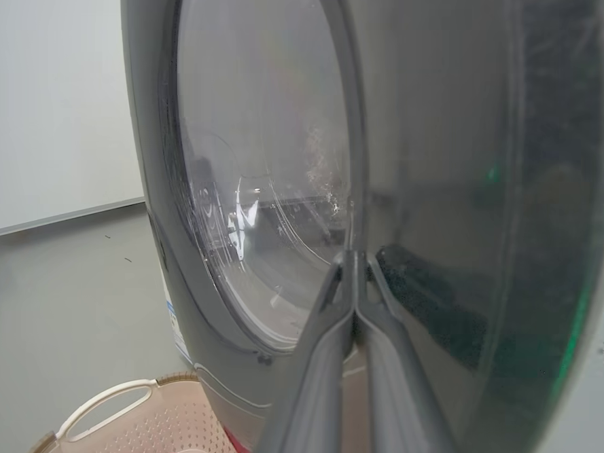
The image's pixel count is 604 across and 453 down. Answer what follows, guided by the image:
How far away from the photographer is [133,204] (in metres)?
1.22

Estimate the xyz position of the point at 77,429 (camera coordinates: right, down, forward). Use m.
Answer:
(-0.260, 0.235, 0.402)

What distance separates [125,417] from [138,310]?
0.35 metres

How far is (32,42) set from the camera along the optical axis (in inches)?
33.42

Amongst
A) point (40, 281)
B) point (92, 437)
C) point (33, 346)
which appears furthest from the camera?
point (40, 281)

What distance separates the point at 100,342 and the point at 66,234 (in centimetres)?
48.7

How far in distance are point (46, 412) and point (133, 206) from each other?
2.572 feet

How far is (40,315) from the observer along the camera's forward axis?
28.46 inches

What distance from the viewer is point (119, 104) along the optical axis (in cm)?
103.9

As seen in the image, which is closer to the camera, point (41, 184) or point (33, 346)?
point (33, 346)

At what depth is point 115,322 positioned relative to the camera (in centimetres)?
72.0

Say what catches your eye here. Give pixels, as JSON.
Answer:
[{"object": "washing machine door", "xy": [437, 157]}]

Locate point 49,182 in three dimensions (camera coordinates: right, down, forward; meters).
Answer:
(-0.713, -0.125, 1.010)

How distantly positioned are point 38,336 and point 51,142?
56.1 cm

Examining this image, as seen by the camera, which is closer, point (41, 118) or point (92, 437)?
point (92, 437)

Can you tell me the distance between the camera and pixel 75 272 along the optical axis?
0.86 meters

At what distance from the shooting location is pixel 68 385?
1.911ft

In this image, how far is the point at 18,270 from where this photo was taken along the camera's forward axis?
33.22 inches
